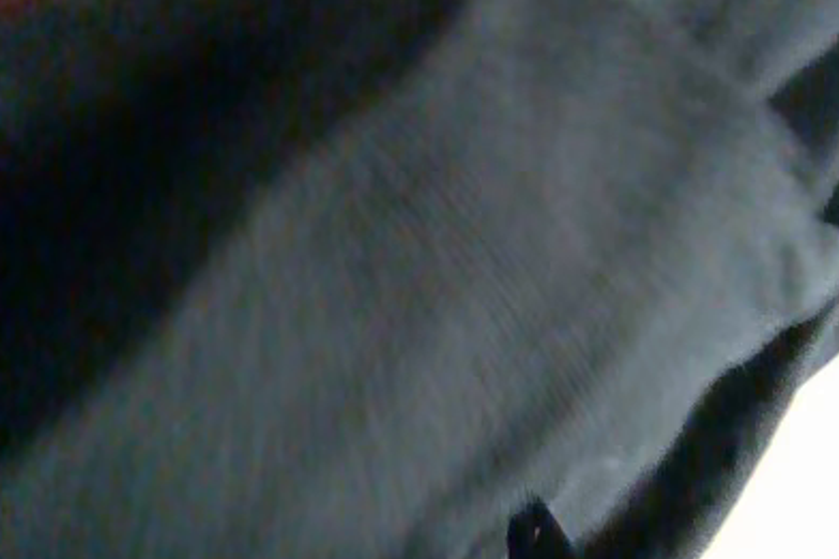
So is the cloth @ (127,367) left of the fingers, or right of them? Left
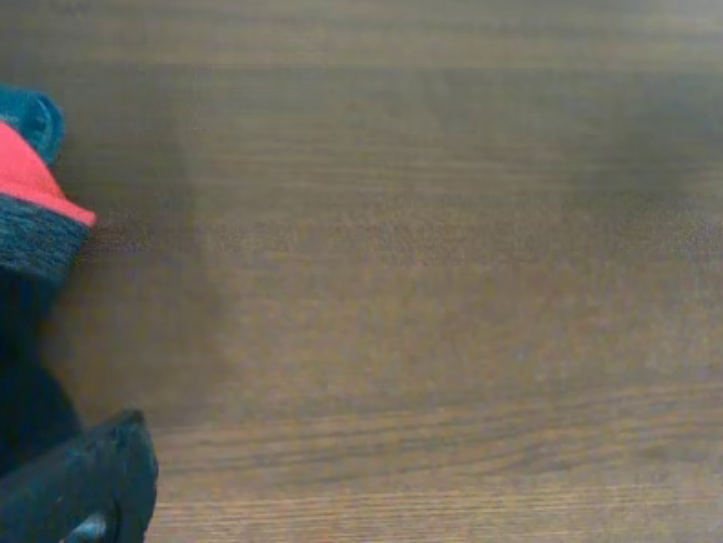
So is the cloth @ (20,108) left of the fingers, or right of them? Left
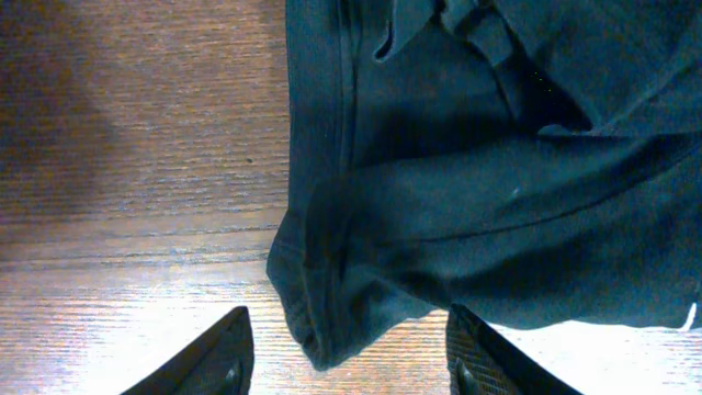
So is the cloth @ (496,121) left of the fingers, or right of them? Right
